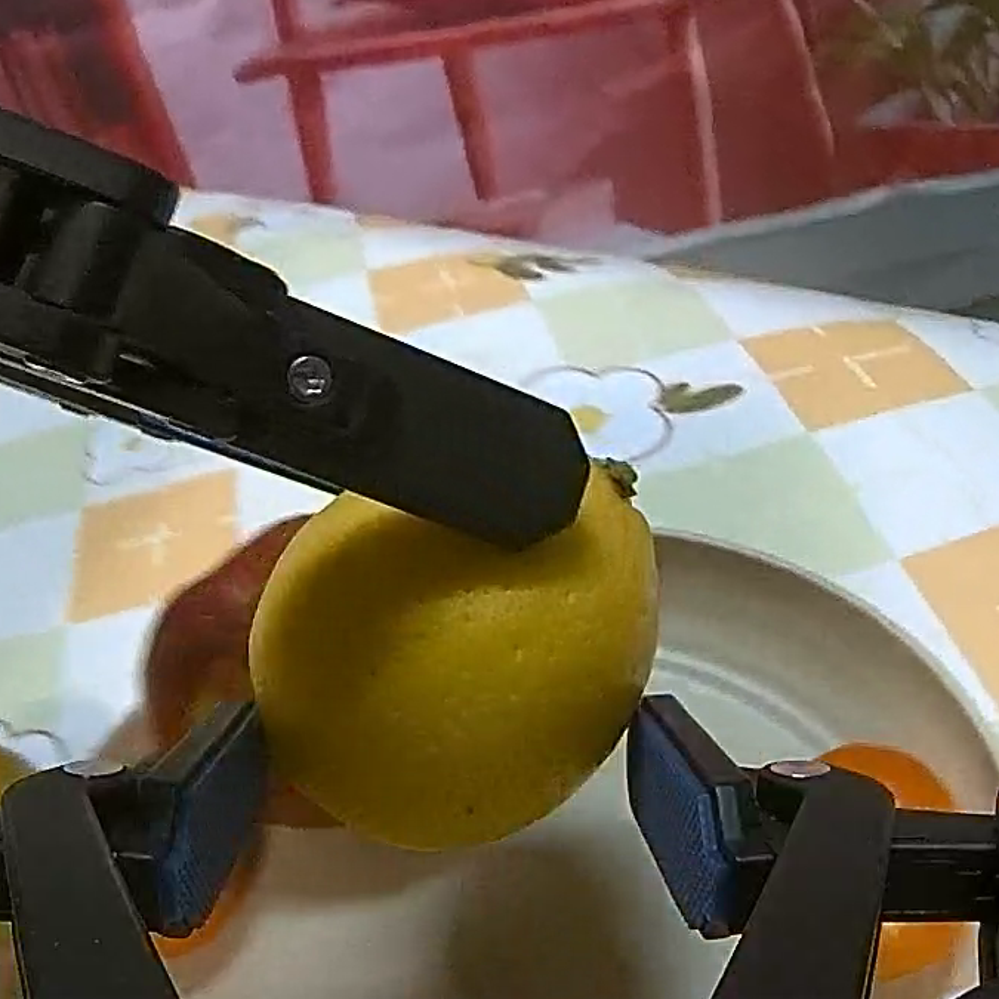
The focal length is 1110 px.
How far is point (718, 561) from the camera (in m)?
0.232
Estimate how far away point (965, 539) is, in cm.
25.3
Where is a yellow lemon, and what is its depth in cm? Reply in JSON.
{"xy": [437, 681], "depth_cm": 12.0}
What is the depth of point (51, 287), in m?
0.085
